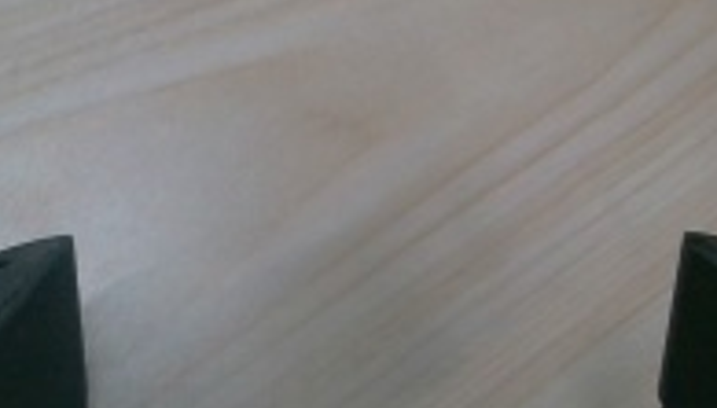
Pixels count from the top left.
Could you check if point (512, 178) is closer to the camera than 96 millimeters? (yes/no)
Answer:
No.
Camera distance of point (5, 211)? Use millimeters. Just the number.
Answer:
112
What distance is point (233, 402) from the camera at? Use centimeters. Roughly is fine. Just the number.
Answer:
11
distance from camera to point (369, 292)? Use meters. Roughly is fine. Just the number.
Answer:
0.13
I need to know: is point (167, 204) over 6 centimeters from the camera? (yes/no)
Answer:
Yes.
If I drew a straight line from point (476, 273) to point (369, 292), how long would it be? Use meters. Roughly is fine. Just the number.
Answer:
0.02
